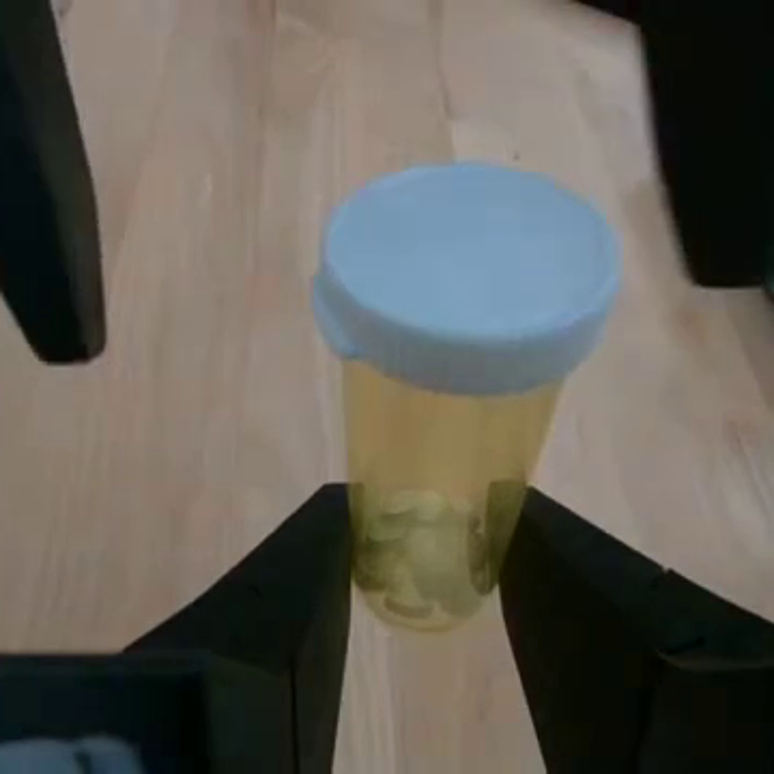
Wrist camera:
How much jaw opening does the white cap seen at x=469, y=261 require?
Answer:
0.024 m.
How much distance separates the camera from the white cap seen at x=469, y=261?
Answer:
0.059 m.
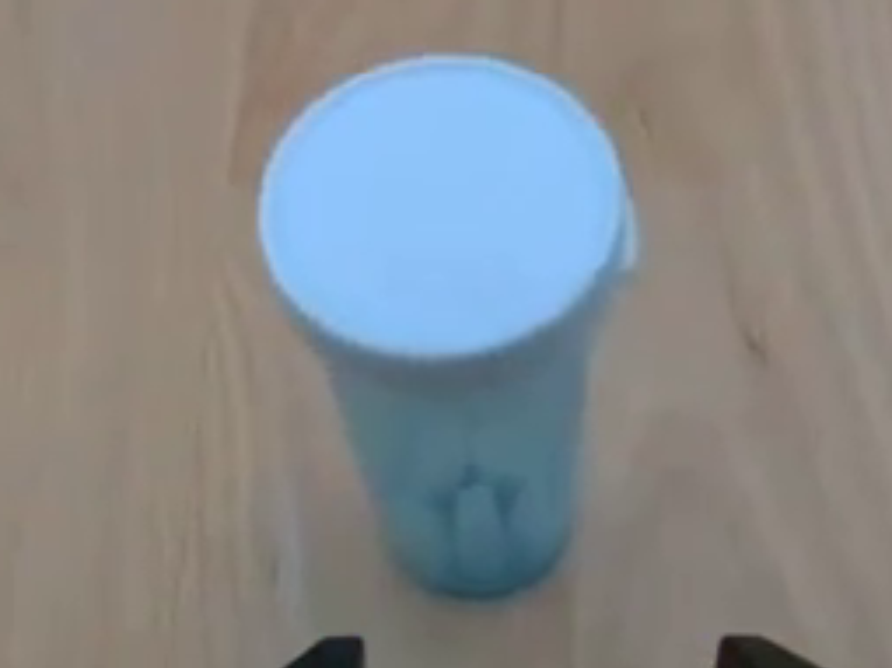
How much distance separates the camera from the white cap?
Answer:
0.080 m.
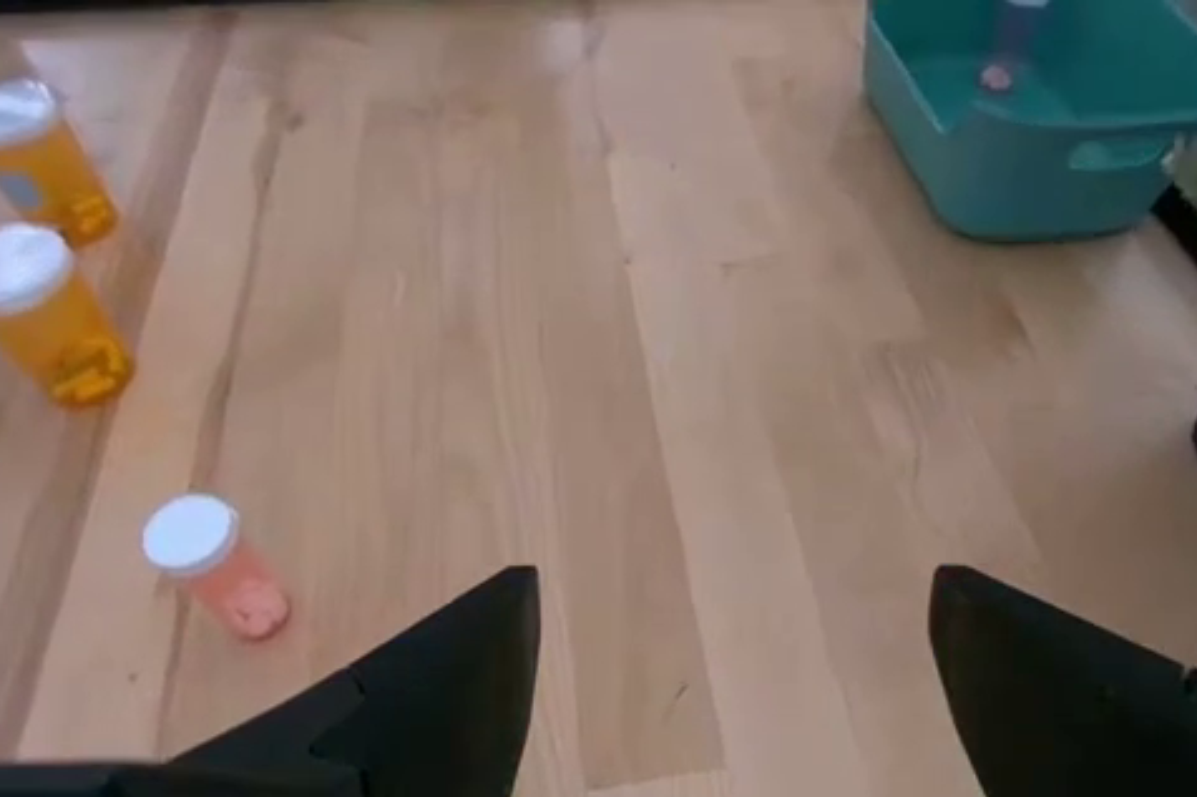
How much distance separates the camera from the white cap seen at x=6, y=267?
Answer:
0.311 m.
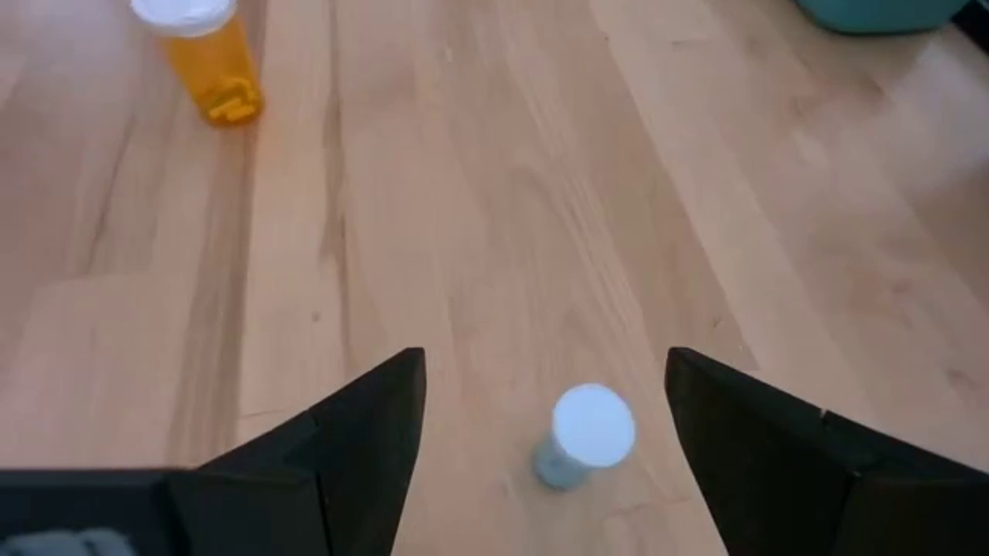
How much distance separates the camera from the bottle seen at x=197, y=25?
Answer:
0.237 m.
